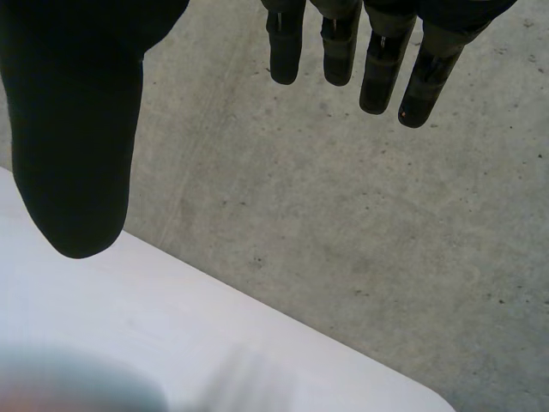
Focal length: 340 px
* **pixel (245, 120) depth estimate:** 0.663 m.
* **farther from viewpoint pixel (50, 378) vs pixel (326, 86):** Pixel (326, 86).
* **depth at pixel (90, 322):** 0.423 m.
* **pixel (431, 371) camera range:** 0.637 m.
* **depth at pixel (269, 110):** 0.652 m.
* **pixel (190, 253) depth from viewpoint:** 0.711 m.
